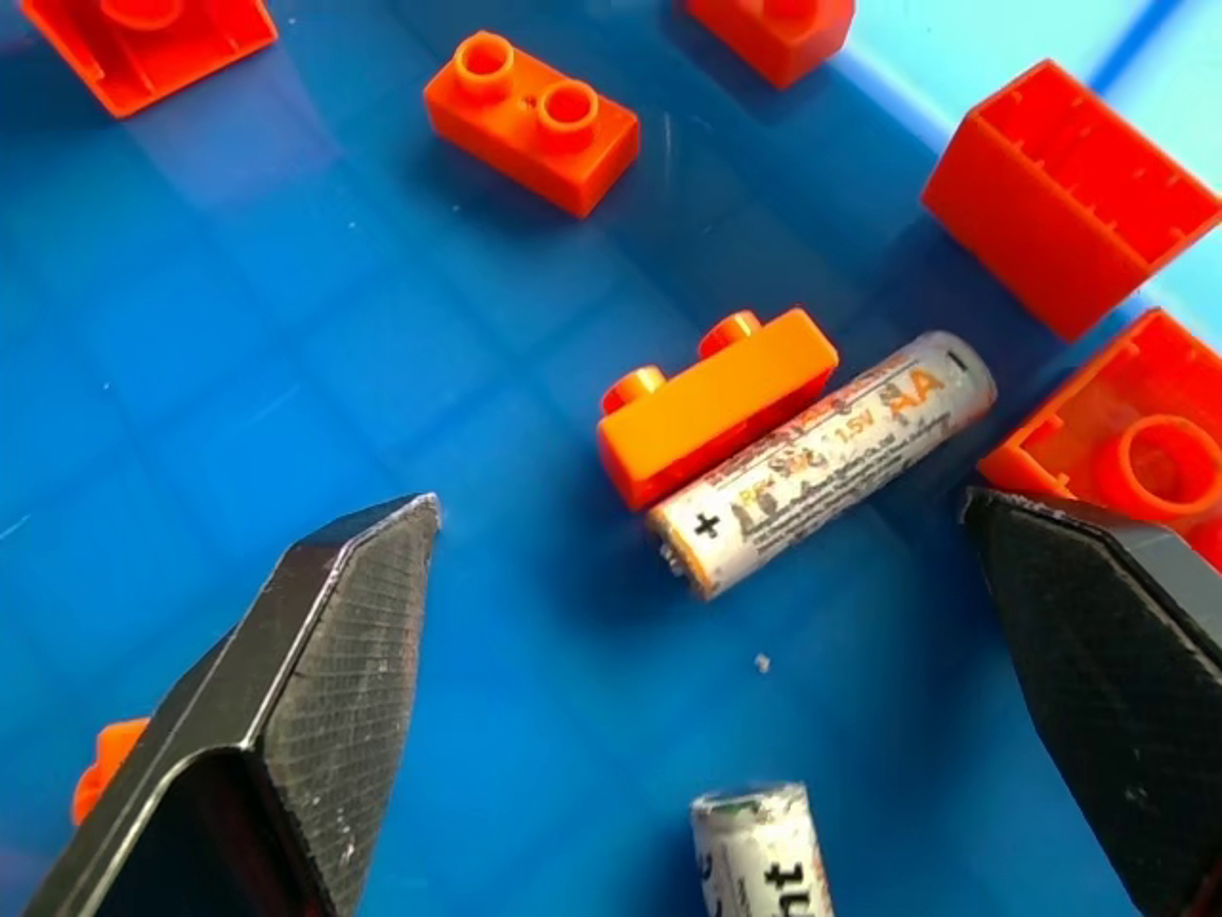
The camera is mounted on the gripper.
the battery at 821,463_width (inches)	0.5
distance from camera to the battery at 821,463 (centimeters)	9.8
